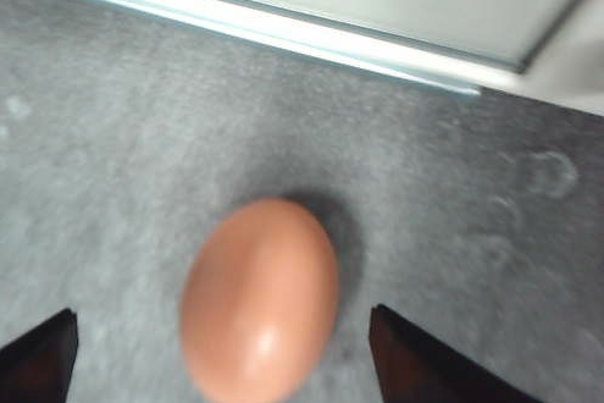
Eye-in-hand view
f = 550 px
Query: The gripper needs to line up with the egg; what side-to-side move does that take (cm)? No need to be exact.
Result: 1 centimeter to the right
Query: What's the depth of the egg in this frame (cm)? No need to be exact.
Result: About 15 centimeters
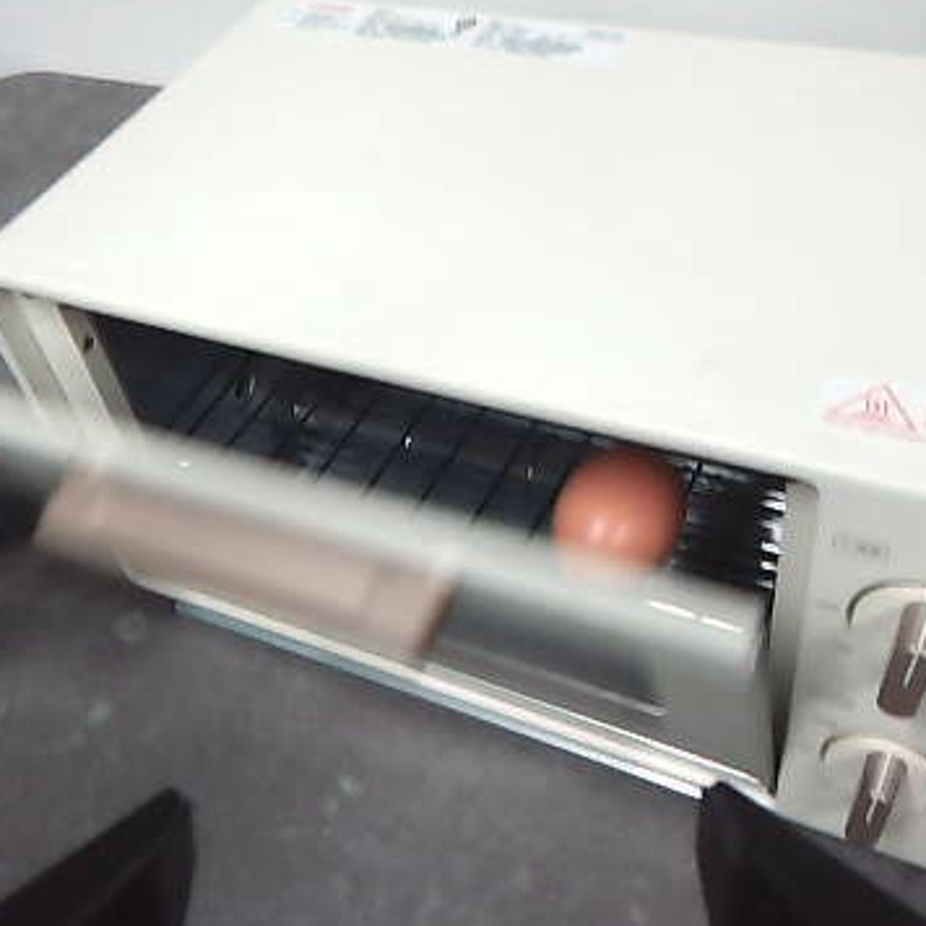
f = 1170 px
Query: The gripper needs to line up with the egg; what side-to-side move does that take (cm)? No need to be exact.
Result: 6 centimeters to the right
Query: What's the depth of the egg in this frame (cm)? No need to be exact.
Result: About 41 centimeters
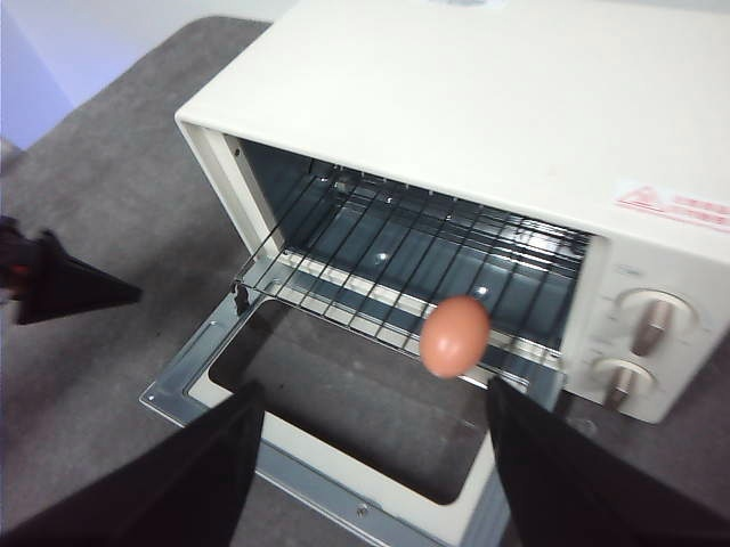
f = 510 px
Query: The gripper needs to line up with the egg; what side-to-side move does that take (cm)? No need to be exact.
Result: 5 centimeters to the right
Query: What's the depth of the egg in this frame (cm)? No need to be exact.
Result: About 35 centimeters
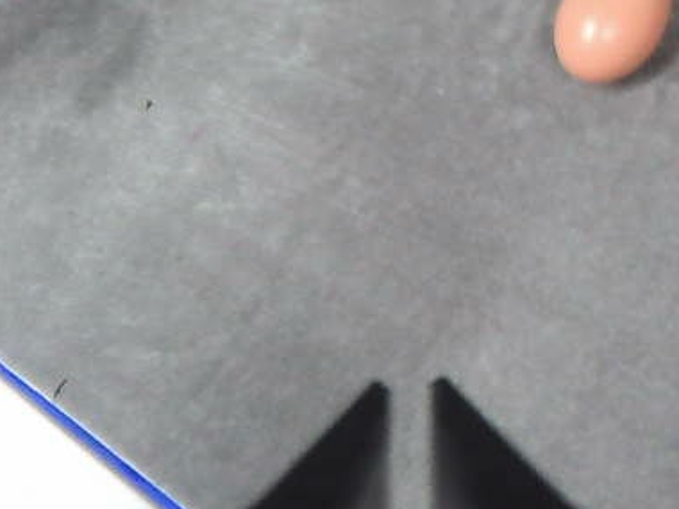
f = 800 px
Query: The gripper needs to line up with the egg; what side-to-side move does that take (cm)? No need to be exact.
Result: 8 centimeters to the right
Query: What's the depth of the egg in this frame (cm)? No need to be exact.
Result: About 32 centimeters
